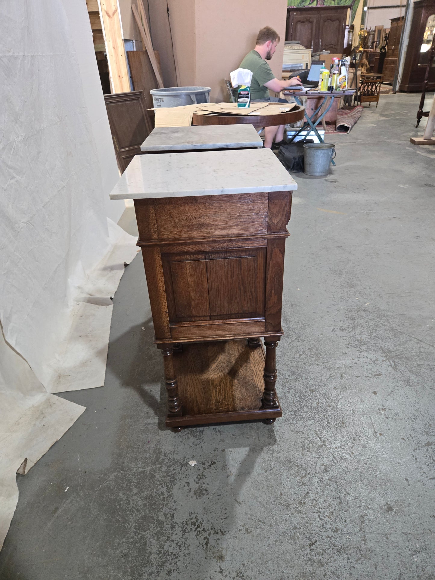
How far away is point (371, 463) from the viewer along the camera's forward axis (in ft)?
4.50

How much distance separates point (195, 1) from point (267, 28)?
945mm

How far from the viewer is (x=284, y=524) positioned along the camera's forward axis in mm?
1195

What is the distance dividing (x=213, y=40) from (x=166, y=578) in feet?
17.7

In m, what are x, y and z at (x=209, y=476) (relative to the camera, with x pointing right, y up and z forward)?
(-0.03, -0.66, 1.35)

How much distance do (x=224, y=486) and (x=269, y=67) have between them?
187 inches

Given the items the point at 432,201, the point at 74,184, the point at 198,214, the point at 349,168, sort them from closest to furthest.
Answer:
the point at 198,214
the point at 74,184
the point at 432,201
the point at 349,168

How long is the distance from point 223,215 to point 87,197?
1728mm

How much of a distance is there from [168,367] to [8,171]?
1.07 metres

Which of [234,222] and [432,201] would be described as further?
[432,201]

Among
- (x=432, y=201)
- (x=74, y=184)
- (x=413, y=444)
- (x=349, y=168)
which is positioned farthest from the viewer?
(x=349, y=168)

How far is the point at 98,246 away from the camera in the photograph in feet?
8.94

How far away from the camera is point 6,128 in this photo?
1610 mm

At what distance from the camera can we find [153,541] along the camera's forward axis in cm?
117

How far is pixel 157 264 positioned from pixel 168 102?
9.95 feet

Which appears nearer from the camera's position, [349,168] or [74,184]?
[74,184]

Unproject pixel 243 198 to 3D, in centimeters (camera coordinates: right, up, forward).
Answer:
(8, 26, 110)

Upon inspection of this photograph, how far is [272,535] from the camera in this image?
1169mm

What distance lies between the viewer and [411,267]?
255 centimetres

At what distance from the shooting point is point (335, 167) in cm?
471

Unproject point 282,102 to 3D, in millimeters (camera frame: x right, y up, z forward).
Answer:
(702, 2014, 4121)

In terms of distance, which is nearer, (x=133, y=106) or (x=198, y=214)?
(x=198, y=214)

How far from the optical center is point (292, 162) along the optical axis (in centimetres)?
455
